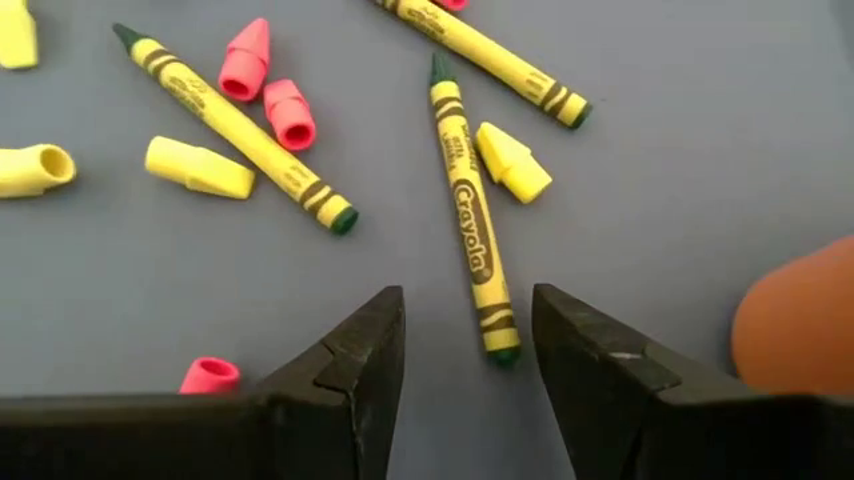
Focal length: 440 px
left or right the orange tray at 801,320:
right
